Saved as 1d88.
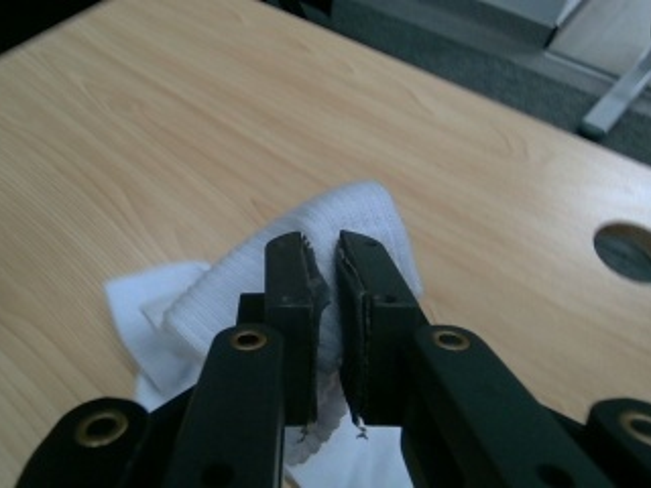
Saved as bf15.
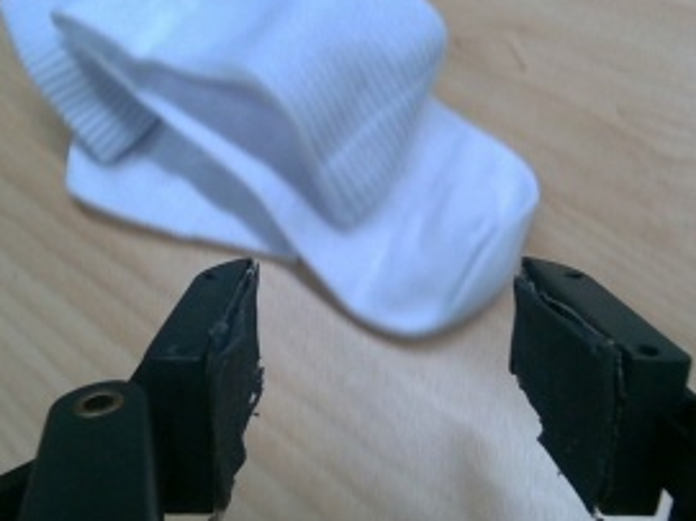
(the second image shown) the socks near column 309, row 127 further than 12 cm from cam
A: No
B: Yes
B
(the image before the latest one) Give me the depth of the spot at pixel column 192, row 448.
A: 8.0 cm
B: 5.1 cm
B
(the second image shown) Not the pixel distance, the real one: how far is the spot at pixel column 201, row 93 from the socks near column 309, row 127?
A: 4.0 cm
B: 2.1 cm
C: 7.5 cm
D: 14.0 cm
A
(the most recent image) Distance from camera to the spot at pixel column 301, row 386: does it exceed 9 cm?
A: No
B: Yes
B
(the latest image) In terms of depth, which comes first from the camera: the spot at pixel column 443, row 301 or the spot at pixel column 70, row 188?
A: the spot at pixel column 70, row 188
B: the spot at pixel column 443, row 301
B
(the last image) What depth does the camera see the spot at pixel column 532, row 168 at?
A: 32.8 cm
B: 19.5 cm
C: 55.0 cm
B
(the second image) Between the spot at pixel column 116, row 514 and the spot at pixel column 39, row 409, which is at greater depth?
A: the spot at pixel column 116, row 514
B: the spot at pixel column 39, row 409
B
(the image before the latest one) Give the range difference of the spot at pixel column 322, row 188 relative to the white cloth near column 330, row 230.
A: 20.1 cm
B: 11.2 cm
A
